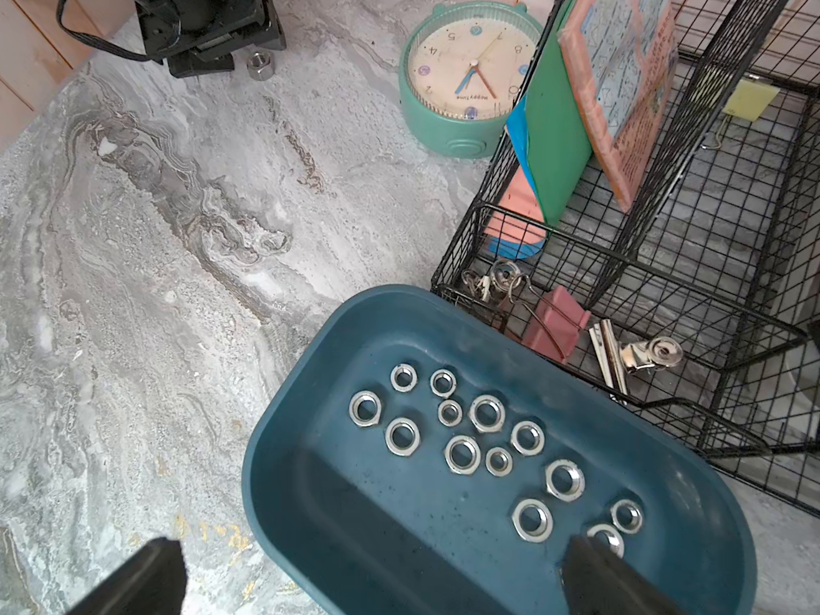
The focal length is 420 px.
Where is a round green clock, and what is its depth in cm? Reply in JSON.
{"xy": [469, 51], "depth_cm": 35.7}
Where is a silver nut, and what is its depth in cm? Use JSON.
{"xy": [261, 67], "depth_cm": 41.9}
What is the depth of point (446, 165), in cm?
36.3
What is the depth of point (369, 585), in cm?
25.5
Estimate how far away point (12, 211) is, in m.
0.402
